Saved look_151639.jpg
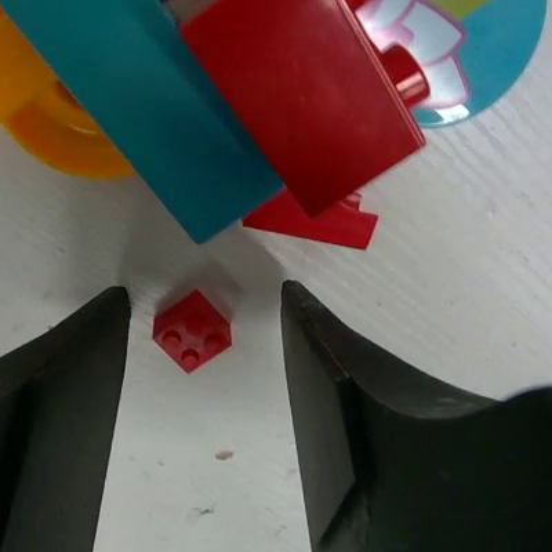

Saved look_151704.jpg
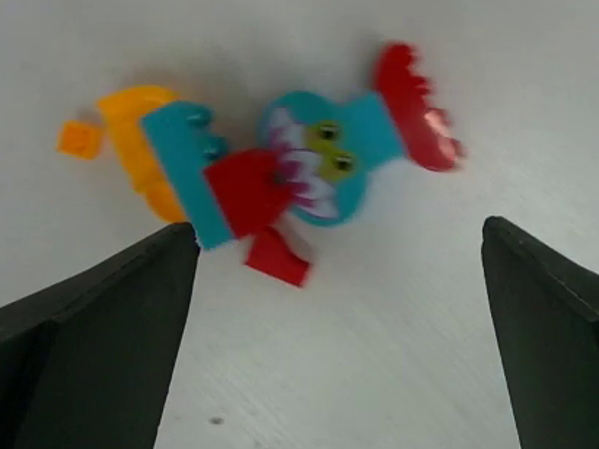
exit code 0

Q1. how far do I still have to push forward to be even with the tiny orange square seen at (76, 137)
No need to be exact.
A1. Approximately 11 centimetres.

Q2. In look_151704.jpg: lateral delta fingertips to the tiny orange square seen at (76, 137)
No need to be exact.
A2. Left by 13 centimetres.

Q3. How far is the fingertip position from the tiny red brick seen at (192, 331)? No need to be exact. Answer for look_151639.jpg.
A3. Approximately 1 centimetre.

